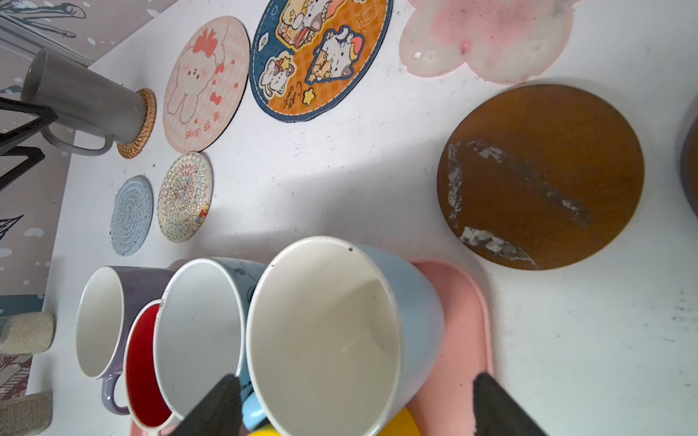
Need depth of the spot at column 75, row 226 from the camera.
[1] 118.8 centimeters
[2] 26.2 centimeters
[3] 55.8 centimeters
[4] 12.3 centimeters
Answer: 3
Camera-to-spot at column 664, row 195 range?
[1] 150.2 centimeters
[2] 33.8 centimeters
[3] 71.3 centimeters
[4] 16.1 centimeters
Answer: 4
Give me the range from the camera to the spot at column 10, row 190.
[1] 39.6 centimeters
[2] 60.0 centimeters
Answer: 2
At what distance from the camera does the spot at column 310, row 111 appear?
[1] 14.4 centimeters
[2] 6.9 centimeters
[3] 30.1 centimeters
Answer: 3
